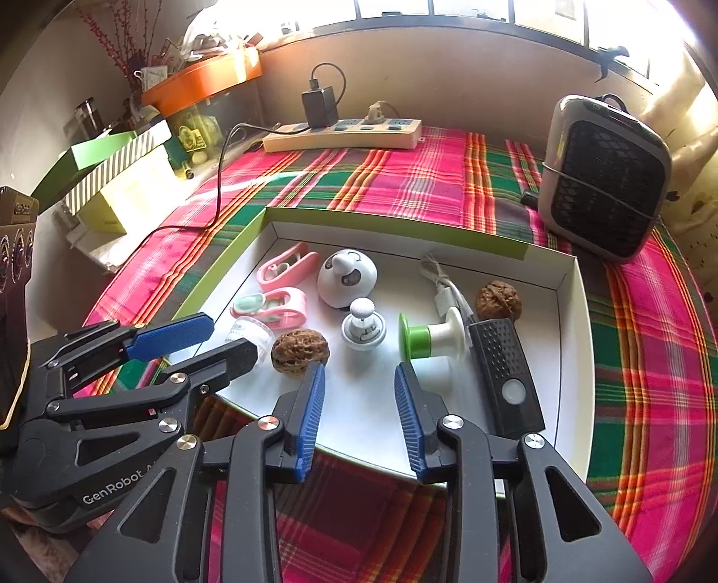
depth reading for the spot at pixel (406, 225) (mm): 179
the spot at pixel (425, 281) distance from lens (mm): 184
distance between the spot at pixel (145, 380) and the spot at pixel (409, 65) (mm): 579
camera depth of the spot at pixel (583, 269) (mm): 174
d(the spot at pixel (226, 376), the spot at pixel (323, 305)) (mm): 88
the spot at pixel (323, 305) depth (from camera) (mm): 184
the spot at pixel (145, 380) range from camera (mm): 166
